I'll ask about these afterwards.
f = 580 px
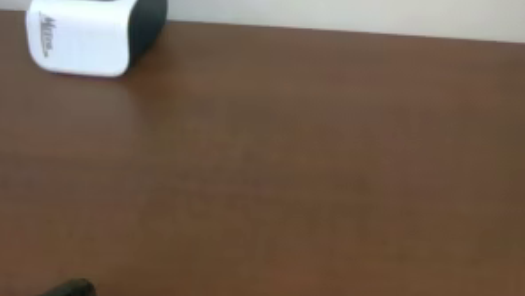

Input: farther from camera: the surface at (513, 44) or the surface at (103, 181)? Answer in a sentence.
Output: The surface at (513, 44) lies farther out.
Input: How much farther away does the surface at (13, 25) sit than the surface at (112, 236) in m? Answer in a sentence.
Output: It's 0.279 meters deeper.
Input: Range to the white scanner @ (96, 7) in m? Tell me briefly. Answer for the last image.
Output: 0.516 meters.
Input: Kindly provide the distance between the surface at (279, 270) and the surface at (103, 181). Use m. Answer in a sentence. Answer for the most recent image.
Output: My estimate is 0.147 meters.
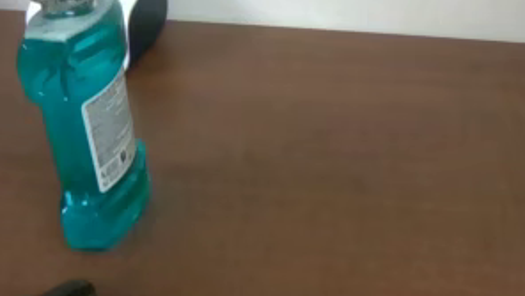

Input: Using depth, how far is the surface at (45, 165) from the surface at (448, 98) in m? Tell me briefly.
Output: Around 0.320 meters.
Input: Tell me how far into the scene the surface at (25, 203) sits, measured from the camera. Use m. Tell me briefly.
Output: Close to 0.402 meters.
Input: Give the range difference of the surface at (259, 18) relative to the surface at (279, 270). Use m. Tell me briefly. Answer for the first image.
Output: by 0.301 meters
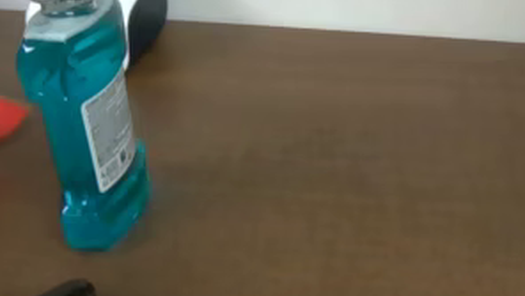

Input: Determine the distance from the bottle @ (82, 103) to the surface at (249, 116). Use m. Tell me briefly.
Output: Best guess: 0.189 meters.
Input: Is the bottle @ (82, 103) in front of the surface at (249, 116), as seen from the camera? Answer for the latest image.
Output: yes
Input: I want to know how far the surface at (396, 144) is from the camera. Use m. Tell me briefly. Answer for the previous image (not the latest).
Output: 0.434 meters or so.
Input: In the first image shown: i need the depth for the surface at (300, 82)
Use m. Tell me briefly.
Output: Depth: 0.524 meters.
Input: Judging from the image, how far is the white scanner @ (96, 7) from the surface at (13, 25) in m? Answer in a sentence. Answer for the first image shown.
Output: I get 0.177 meters.
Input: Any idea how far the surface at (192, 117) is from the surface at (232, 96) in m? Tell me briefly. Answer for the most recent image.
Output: 0.044 meters
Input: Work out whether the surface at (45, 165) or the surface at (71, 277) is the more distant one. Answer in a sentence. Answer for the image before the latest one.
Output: The surface at (45, 165) lies farther out.
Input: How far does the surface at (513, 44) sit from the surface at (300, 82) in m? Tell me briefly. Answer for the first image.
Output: Straight line: 0.246 meters.
